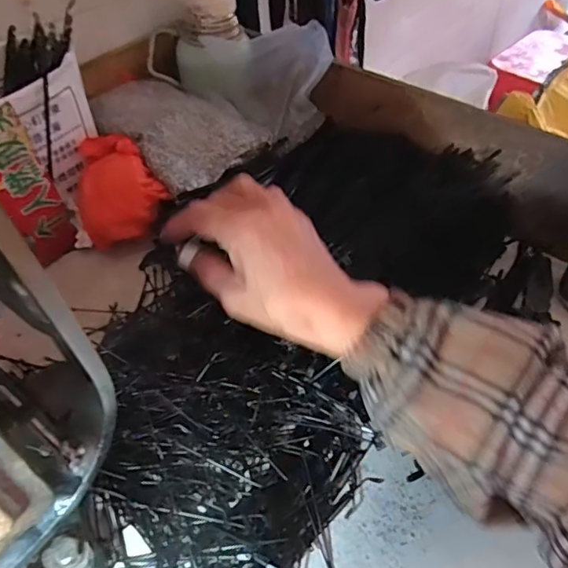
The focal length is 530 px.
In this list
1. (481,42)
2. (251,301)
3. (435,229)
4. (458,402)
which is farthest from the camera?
(481,42)

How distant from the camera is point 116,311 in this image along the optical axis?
1.555ft

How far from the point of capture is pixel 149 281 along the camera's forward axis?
50.3 cm

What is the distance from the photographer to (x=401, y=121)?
0.547 m

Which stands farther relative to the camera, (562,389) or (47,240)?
(47,240)

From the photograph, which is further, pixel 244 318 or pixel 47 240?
pixel 47 240

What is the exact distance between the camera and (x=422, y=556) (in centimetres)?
33.5

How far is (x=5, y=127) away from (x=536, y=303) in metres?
0.474

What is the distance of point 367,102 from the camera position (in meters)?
0.554

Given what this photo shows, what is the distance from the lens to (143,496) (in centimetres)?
34.8

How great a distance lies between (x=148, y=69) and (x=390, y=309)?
0.453 m

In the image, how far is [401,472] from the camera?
369 mm

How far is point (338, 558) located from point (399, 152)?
0.323 m

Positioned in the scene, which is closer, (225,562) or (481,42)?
(225,562)

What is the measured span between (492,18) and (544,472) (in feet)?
5.258

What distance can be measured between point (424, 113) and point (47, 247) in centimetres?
39.0

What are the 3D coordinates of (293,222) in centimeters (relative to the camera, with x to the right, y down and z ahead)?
(0.6, -3.8, 32.8)

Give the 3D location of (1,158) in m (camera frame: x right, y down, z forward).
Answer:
(-0.236, -0.105, 0.443)

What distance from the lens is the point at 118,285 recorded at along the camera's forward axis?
19.60 inches

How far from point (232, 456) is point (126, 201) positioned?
0.850 feet

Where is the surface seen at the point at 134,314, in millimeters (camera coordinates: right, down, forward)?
(-133, 27, 470)

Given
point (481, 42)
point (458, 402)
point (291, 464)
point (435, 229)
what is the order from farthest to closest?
1. point (481, 42)
2. point (435, 229)
3. point (291, 464)
4. point (458, 402)

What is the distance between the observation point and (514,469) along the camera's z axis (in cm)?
27.6
